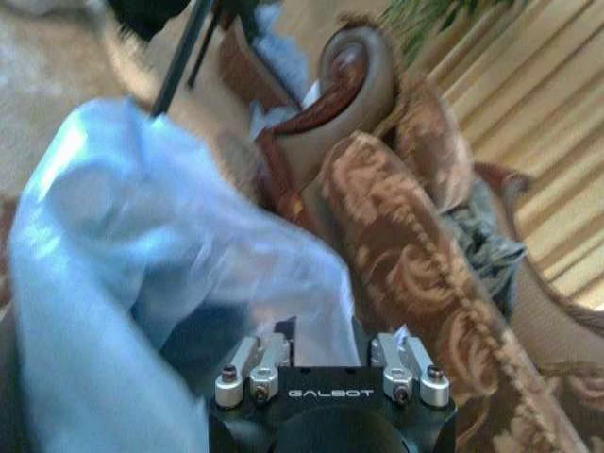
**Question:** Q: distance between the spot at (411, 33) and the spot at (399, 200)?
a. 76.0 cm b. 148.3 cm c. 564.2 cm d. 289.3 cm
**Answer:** b

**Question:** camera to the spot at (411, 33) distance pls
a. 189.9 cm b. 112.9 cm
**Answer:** a

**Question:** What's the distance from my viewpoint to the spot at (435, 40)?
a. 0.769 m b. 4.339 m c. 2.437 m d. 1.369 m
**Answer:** c

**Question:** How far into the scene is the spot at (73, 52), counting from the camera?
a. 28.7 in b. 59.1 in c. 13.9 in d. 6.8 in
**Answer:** a

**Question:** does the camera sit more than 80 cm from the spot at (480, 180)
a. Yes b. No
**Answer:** a

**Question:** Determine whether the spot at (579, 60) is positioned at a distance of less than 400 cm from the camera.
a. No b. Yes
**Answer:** b

